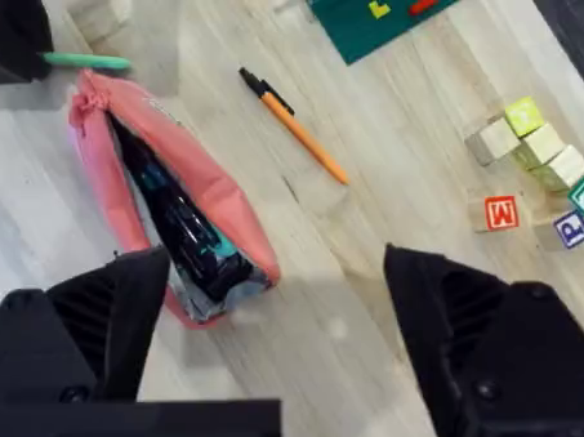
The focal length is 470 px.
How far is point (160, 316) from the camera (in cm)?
42.7
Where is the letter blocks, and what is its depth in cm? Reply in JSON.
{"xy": [539, 143], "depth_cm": 43.9}
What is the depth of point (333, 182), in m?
0.45
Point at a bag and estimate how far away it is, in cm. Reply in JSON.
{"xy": [223, 199], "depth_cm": 35.9}
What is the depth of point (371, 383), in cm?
43.8
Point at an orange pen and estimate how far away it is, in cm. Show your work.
Pixel: (303, 135)
Opposite edges: (241, 67), (348, 181)
Size in the image = sqrt((348 - 241)^2 + (181 - 67)^2) = 156 px
True size ≈ 14.6 cm
Distance = focal length * true size / size in the image = 470 * 14.6 / 156 = 44.0 cm
